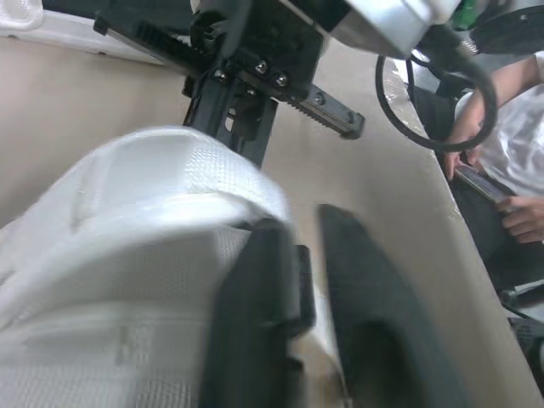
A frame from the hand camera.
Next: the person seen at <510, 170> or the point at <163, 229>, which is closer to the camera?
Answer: point at <163, 229>
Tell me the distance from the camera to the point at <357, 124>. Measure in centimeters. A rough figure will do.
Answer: 16
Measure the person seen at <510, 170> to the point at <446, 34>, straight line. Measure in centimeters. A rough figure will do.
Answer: 90
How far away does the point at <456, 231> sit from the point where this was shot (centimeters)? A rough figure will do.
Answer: 25
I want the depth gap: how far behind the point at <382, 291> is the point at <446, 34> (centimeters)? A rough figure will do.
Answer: 5
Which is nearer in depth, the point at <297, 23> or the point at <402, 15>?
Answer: point at <402, 15>
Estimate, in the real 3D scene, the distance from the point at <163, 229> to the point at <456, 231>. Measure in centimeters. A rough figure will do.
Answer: 24
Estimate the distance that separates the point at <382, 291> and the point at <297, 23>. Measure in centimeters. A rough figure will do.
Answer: 11
